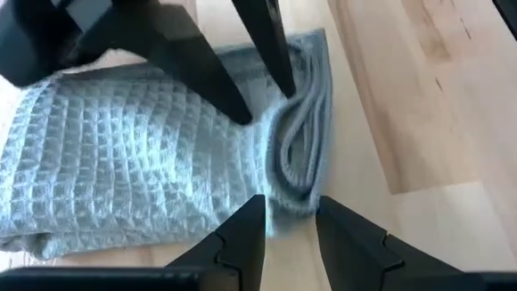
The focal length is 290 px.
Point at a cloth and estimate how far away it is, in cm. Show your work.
Pixel: (130, 168)
Opposite edges: (143, 64), (165, 242)
Size in the image = √((165 − 143)² + (242 − 64)²) = 179 px
True size ≈ 9.6 cm
Depth = focal length × true size ÷ size in the image = 290 × 9.6 ÷ 179 = 15.6 cm
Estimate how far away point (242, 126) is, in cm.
15.0
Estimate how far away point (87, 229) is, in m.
0.14
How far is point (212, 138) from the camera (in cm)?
14.9
